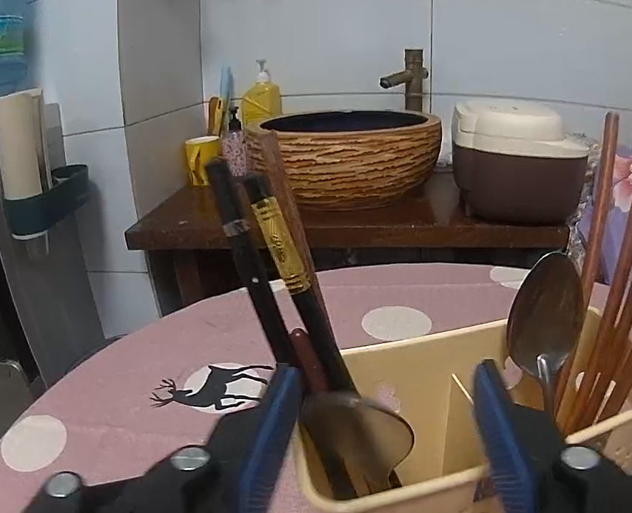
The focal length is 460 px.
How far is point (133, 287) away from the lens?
0.918 meters

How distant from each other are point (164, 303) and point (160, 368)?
561mm

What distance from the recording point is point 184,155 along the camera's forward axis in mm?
1035

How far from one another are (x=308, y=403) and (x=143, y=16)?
903 millimetres

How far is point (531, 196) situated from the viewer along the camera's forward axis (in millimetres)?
652

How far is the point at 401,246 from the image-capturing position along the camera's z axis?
0.735 meters

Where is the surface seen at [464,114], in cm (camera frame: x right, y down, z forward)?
(23.0, -22.8, 66.7)

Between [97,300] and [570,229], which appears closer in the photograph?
[570,229]

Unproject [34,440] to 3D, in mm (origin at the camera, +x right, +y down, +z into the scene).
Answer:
(-254, 158, 319)

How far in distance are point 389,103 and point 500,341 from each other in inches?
39.41

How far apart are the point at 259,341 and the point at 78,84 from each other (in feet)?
2.158

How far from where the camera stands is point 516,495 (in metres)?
0.072

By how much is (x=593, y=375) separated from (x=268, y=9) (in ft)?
3.668

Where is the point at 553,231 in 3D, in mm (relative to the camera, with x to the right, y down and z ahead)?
(391, -42, 680)

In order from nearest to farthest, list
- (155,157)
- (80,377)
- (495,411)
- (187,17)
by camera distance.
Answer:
1. (495,411)
2. (80,377)
3. (155,157)
4. (187,17)

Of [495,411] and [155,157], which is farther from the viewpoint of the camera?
[155,157]

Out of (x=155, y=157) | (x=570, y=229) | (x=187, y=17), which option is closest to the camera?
(x=570, y=229)

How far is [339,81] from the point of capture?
1075mm

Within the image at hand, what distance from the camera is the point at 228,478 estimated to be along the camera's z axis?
78 millimetres

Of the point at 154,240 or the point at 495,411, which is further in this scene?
the point at 154,240

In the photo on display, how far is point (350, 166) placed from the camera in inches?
28.74

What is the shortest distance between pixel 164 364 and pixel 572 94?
112.9 centimetres

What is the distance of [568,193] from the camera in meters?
0.653
